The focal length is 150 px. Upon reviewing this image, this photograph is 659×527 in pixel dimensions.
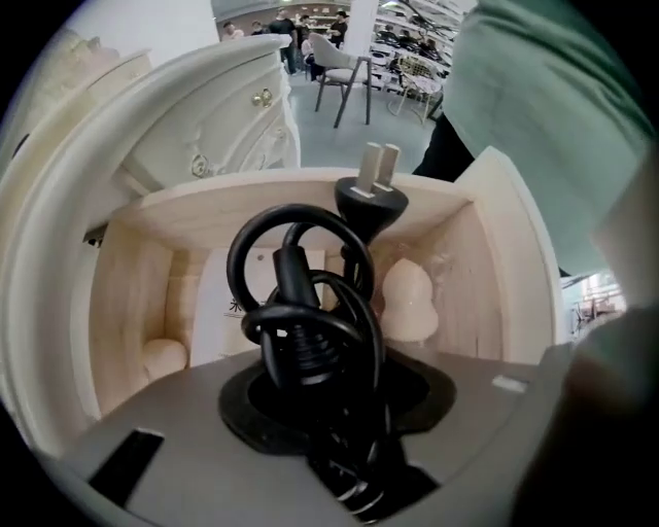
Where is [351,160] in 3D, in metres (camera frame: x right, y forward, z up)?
(0.137, 0.992, 0.742)

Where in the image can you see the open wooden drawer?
(135, 297)

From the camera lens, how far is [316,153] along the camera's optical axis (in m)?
1.007

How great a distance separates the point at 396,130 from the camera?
1167 millimetres

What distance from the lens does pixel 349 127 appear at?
115.2cm

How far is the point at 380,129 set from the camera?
1162 mm

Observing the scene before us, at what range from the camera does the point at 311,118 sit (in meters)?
1.192

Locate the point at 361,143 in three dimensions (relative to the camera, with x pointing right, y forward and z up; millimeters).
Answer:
(239, 1070, 975)

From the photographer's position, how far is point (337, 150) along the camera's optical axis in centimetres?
102.7

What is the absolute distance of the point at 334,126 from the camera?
1151mm

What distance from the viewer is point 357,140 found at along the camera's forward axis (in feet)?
3.549

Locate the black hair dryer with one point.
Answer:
(302, 329)
